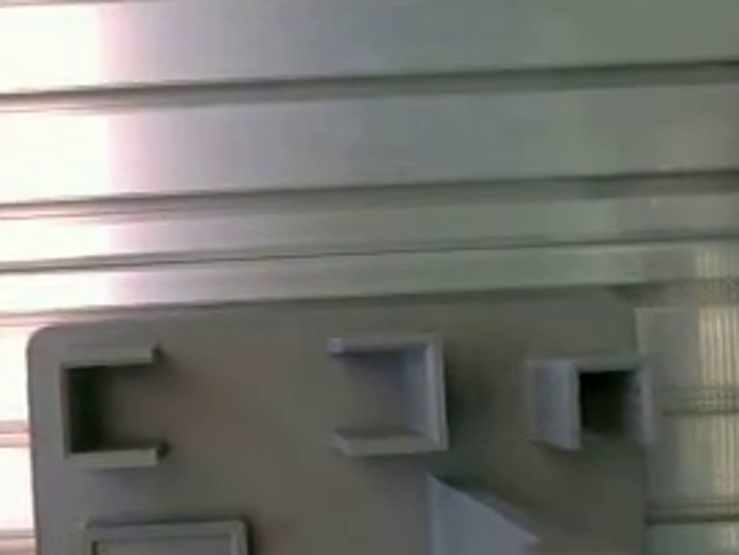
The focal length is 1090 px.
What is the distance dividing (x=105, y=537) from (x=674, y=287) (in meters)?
0.223

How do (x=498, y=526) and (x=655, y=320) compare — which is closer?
(x=498, y=526)

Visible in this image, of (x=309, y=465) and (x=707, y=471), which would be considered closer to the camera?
(x=309, y=465)

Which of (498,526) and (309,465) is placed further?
(309,465)

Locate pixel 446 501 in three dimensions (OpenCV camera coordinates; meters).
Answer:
(0.026, 0.077, 0.380)

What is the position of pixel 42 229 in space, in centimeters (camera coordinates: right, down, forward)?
(-11.8, -1.8, 38.5)

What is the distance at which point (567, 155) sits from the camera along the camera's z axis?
16.25 inches

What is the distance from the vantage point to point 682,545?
412mm

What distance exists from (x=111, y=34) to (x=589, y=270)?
19.3cm

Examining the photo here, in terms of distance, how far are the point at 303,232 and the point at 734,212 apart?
15.6cm

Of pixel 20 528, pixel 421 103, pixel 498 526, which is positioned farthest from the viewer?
pixel 421 103

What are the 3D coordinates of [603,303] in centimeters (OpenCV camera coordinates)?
(8.2, 1.0, 40.8)

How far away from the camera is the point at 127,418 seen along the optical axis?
0.379 m

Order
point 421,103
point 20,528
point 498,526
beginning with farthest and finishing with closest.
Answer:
point 421,103
point 20,528
point 498,526

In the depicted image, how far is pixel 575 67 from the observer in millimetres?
415

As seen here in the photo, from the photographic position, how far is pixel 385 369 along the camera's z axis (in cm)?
39.2

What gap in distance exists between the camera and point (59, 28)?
389 mm

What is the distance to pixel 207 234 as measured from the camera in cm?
39.3

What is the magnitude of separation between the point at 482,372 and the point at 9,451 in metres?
0.173

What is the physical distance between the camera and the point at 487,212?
40.8cm

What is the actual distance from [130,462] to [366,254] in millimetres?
117

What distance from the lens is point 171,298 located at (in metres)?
0.390

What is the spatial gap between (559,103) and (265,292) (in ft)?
0.413
